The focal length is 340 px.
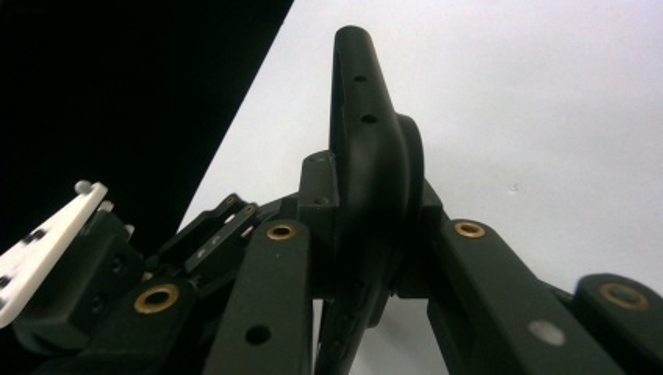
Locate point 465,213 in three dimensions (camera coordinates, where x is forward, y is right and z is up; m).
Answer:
(0.201, 0.080, -0.015)

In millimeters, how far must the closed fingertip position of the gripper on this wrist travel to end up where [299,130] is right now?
263

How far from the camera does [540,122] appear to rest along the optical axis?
187 mm

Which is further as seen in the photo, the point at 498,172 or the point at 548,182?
the point at 498,172

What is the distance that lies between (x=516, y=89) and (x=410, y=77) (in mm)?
88

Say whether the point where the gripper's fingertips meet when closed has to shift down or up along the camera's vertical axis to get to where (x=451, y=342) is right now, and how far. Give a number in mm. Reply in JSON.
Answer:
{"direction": "down", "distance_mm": 24}

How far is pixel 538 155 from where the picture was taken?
0.182 m

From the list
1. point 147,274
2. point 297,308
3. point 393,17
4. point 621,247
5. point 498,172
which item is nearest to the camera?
point 297,308

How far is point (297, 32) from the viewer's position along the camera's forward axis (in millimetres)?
449

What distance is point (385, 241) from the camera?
0.245ft

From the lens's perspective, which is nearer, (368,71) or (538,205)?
(368,71)

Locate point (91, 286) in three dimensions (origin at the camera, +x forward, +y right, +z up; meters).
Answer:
(0.139, -0.099, -0.041)

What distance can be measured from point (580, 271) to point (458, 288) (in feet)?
0.411

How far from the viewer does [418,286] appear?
9.0 centimetres

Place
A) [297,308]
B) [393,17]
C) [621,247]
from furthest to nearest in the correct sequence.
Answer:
[393,17] → [621,247] → [297,308]

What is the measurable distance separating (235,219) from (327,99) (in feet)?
0.660

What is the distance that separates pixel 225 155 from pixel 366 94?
428 millimetres

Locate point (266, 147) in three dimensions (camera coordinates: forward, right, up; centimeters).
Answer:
(40.2, -7.5, 4.8)

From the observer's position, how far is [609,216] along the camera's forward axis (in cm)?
15.2

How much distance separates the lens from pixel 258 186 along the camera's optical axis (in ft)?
1.256

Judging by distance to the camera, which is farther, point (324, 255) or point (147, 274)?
point (147, 274)

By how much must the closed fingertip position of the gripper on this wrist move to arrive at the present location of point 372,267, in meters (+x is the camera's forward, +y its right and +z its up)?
(-0.034, 0.001, -0.010)

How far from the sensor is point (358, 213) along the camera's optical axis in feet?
0.234

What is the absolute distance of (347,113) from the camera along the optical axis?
3.04 inches

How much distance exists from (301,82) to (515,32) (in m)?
0.237

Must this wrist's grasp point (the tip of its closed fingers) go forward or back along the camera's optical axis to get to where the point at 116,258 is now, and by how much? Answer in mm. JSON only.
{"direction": "forward", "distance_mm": 43}

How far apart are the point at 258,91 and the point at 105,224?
346 mm
